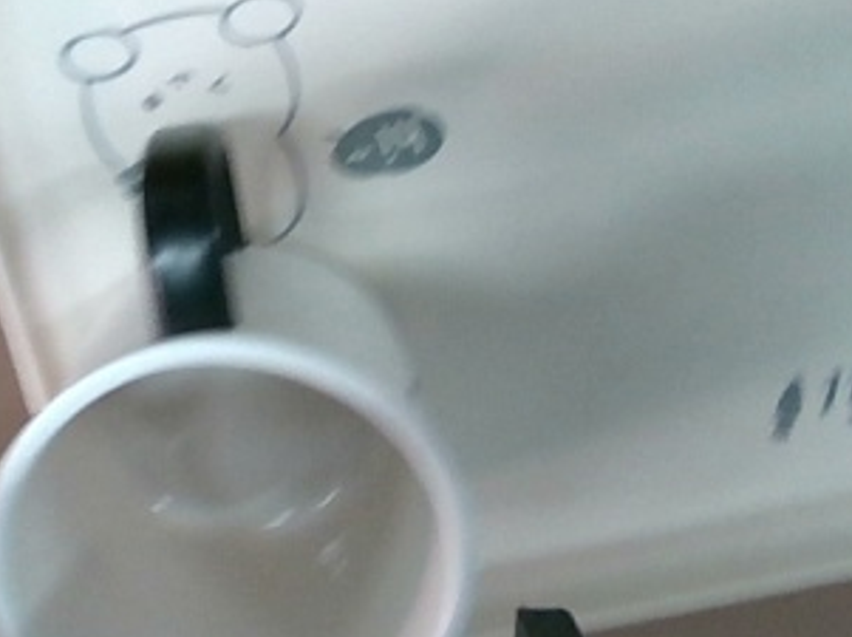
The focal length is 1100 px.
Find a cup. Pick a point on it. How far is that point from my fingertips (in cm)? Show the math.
Where the fingertips would meet: pixel (197, 636), depth ≈ 16.4 cm
Cup: pixel (222, 536), depth ≈ 29.2 cm
Ahead = object depth − fingertip depth = 29.2 − 16.4 = 12.8 cm
Right of the fingertips ≈ -0.1 cm
Down from the fingertips ≈ 2.2 cm
Straight-line distance = √(ahead² + right² + down²) = √(12.8² + (-0.1)² + 2.2²) = 13.0 cm
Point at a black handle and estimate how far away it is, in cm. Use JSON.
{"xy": [191, 225], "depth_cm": 21.0}
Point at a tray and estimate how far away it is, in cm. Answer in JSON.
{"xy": [706, 69], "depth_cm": 27.2}
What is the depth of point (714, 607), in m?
0.308
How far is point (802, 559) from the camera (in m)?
0.304
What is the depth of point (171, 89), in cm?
27.3
